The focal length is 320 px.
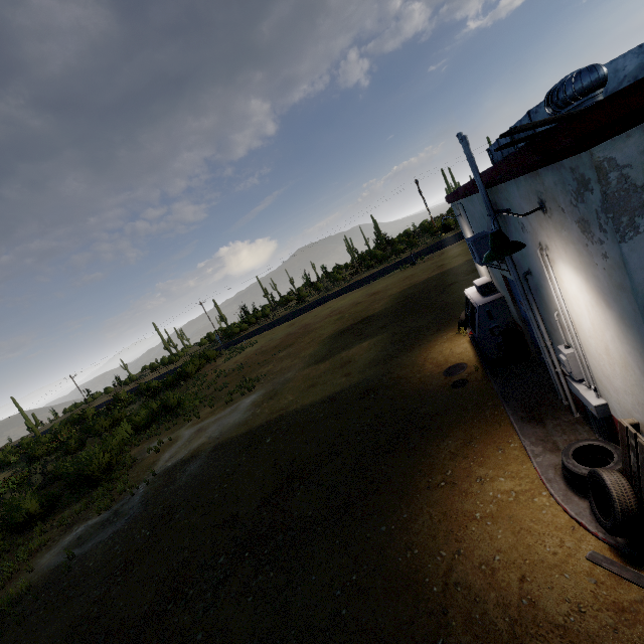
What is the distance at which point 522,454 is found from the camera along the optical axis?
5238 millimetres

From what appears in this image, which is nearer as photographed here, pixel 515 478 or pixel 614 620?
pixel 614 620

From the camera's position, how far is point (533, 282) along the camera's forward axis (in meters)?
4.95

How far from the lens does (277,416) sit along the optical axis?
12992mm

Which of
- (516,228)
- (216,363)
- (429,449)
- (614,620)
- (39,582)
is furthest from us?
(216,363)

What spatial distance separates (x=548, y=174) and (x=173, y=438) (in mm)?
19753

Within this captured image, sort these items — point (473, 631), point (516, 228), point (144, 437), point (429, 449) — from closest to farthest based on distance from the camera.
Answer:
point (473, 631) < point (516, 228) < point (429, 449) < point (144, 437)

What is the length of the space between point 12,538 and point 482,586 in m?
21.9

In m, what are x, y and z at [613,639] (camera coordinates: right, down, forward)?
(2.64, 2.88, 2.92)

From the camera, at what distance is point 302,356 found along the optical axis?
20.1 meters

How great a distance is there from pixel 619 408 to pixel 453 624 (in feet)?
10.2

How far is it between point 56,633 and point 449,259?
89.6 ft

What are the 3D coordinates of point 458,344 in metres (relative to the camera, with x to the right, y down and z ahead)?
(4.36, 0.72, 10.30)

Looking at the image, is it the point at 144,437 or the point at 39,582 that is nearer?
the point at 39,582

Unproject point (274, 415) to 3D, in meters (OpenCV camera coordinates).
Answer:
(-1.97, 3.84, 13.30)

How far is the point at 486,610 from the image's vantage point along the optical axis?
3598 millimetres

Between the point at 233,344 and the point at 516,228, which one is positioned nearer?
the point at 516,228

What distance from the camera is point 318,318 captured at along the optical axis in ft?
99.2

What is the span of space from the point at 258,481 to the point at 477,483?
596 centimetres

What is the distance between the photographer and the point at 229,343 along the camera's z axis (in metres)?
48.6

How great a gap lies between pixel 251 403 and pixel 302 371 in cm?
303

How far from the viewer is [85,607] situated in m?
7.54

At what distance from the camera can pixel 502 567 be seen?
3873mm
